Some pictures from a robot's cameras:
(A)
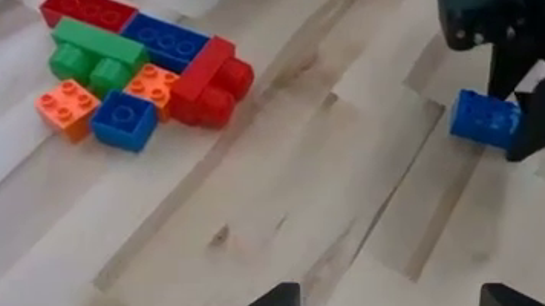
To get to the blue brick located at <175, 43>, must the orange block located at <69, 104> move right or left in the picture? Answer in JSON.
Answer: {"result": "right"}
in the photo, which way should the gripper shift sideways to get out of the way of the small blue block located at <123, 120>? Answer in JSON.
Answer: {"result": "right"}
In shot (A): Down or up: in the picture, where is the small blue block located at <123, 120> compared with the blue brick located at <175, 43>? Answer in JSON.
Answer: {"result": "down"}
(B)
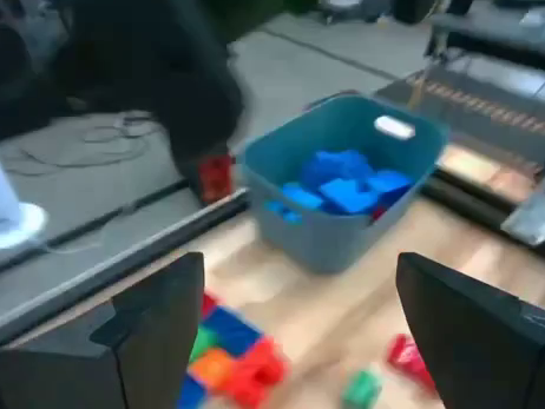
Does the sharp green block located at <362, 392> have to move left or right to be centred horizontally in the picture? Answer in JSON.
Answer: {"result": "left"}
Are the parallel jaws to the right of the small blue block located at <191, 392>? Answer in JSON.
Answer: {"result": true}
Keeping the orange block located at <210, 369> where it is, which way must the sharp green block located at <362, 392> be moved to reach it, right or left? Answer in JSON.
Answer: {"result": "left"}
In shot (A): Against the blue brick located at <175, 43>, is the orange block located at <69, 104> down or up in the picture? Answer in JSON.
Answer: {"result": "down"}
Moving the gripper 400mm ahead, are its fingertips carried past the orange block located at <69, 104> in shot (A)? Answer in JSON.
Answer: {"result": true}
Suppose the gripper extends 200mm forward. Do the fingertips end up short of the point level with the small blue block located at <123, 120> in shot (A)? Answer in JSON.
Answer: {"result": true}
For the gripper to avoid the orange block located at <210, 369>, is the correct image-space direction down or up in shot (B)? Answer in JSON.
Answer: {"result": "up"}
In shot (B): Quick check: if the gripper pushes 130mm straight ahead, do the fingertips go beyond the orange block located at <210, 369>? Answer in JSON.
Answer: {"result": false}
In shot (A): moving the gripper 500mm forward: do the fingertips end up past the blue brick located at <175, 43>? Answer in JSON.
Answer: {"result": true}
